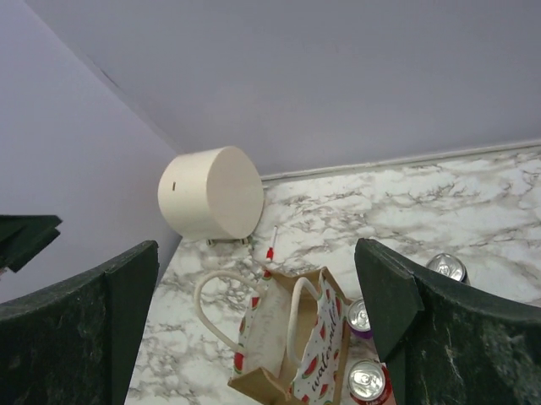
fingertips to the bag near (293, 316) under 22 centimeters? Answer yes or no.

no

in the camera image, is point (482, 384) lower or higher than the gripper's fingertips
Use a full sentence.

Point (482, 384) is lower in the camera image.

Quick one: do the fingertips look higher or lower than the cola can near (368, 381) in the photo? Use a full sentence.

The fingertips are higher in the photo.

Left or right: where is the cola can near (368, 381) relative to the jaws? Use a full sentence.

Relative to the end effector, the cola can near (368, 381) falls on the right.

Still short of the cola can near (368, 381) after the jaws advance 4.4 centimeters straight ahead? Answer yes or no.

no

